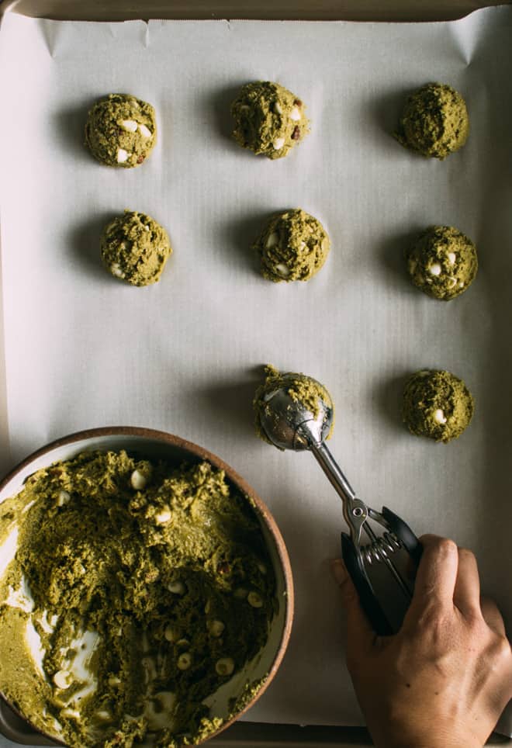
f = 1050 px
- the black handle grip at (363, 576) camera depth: 585 millimeters
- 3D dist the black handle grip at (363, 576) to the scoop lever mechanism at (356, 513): 36 millimeters
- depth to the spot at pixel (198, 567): 578 millimeters
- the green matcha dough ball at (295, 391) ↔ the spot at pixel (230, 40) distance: 205 millimeters
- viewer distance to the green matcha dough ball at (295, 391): 585 millimeters
